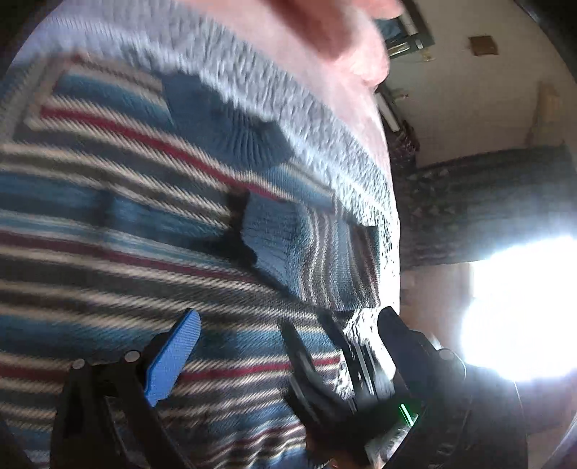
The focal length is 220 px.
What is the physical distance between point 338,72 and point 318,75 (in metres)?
0.169

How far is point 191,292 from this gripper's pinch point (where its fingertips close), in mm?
104

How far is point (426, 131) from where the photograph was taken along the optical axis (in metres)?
1.717

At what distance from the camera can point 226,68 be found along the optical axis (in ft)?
0.796

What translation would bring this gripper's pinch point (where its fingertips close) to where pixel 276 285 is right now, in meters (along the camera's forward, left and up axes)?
(0.137, 0.014, -0.015)

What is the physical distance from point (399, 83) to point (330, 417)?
2074 mm

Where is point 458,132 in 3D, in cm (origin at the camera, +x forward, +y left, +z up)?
(154.7, -176.5, 116.1)

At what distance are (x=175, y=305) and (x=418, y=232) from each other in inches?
94.08

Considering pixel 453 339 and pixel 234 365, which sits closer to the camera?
pixel 234 365

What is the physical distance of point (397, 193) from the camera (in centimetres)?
225.9

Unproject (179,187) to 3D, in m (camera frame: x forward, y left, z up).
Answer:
(0.184, 0.102, 0.054)

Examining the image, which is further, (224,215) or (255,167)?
(255,167)

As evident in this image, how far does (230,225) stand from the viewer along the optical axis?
0.743 ft

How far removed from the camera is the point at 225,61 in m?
0.241

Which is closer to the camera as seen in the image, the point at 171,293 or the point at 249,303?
the point at 171,293

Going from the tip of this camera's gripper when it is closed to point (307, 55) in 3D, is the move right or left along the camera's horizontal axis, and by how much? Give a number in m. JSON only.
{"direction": "right", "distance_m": 0.053}

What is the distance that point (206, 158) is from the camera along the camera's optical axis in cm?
21.0

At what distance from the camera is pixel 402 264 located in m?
2.090

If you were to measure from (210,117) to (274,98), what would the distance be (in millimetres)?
159

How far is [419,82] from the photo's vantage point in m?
1.209

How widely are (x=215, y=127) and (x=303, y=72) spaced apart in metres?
0.362

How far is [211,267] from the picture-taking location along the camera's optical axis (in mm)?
205

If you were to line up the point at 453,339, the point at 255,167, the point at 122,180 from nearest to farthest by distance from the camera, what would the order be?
the point at 122,180 → the point at 255,167 → the point at 453,339

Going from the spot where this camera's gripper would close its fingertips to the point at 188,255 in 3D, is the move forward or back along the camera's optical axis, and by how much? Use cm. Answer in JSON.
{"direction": "forward", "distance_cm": 5.7}

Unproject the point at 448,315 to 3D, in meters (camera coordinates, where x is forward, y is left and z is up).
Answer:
(1.732, -1.633, -0.719)

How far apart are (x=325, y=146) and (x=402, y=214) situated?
2135mm

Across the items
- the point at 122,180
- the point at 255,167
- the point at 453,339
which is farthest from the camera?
the point at 453,339
